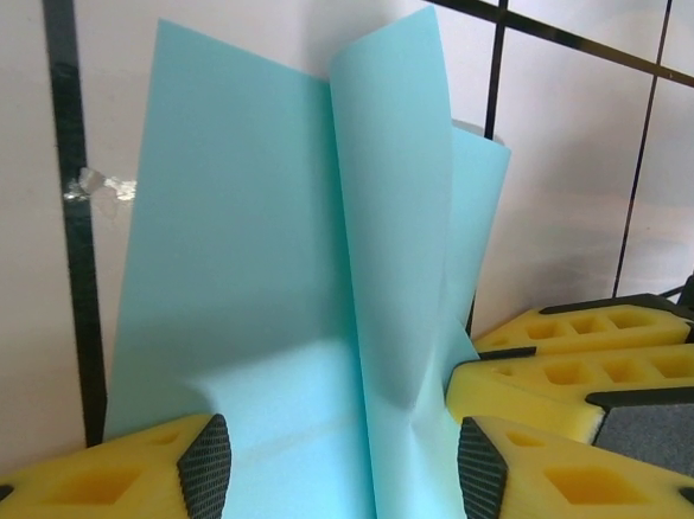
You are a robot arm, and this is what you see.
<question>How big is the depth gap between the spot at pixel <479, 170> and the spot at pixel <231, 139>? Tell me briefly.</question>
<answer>4.3 cm behind.</answer>
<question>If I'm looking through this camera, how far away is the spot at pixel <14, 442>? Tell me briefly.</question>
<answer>It's about 7.1 cm away.</answer>
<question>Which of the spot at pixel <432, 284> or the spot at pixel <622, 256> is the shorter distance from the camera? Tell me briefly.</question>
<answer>The spot at pixel <432, 284> is closer to the camera.</answer>
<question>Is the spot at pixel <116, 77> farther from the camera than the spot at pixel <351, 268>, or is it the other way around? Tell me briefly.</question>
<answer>Probably the spot at pixel <351, 268>.</answer>
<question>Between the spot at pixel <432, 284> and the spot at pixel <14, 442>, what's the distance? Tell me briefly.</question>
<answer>Somewhere around 8.9 cm.</answer>
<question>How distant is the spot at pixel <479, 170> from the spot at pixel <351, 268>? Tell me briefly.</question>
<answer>It's about 4.8 cm.</answer>
